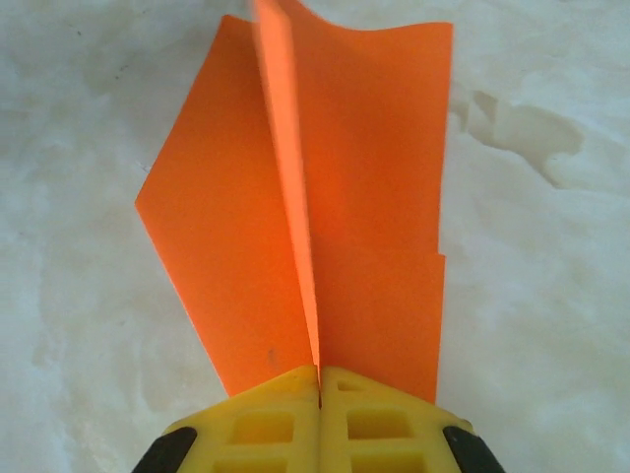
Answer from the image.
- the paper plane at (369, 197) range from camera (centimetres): 12
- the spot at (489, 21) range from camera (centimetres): 16
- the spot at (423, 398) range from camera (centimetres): 10
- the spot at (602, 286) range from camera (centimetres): 11
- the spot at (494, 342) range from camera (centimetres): 10
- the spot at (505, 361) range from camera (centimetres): 10
